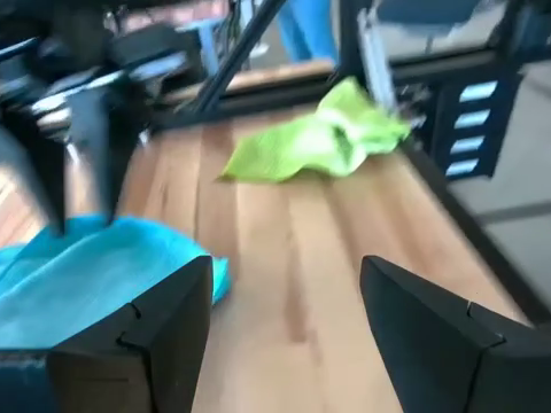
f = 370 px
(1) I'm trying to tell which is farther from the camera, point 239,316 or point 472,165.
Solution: Point 472,165.
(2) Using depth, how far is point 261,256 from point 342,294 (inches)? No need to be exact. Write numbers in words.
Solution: Three inches.
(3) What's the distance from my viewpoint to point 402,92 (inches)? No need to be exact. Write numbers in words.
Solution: Twenty-two inches.
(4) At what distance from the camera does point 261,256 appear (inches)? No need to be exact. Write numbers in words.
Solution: Thirteen inches.
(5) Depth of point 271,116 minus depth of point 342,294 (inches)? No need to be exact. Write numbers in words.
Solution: Ten inches.
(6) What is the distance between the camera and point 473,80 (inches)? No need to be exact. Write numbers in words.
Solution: Twenty-one inches.
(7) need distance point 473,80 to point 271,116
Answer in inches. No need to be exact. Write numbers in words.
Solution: Eleven inches.
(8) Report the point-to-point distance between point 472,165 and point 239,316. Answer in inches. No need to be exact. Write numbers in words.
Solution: Twenty inches.
